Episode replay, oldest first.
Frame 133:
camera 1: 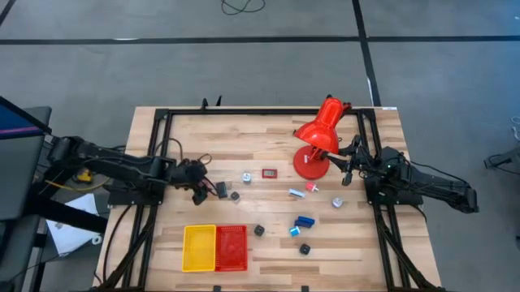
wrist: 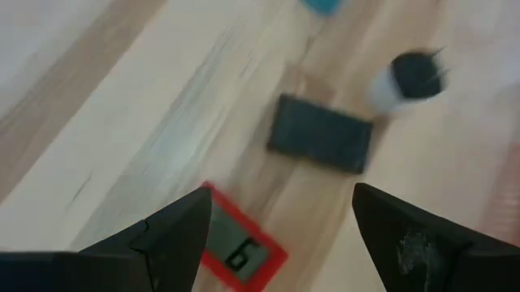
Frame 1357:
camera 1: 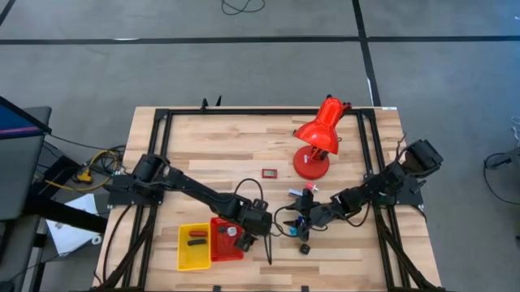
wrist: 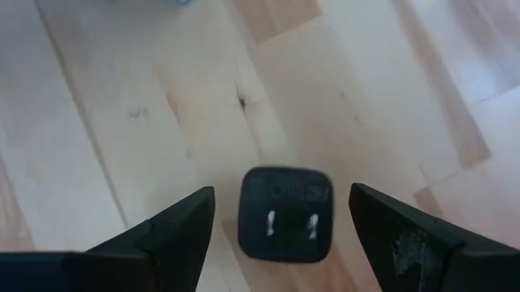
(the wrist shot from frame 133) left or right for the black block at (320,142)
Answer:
right
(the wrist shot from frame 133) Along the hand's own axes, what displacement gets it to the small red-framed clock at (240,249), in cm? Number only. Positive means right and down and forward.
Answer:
(-2.3, 5.4, 2.9)
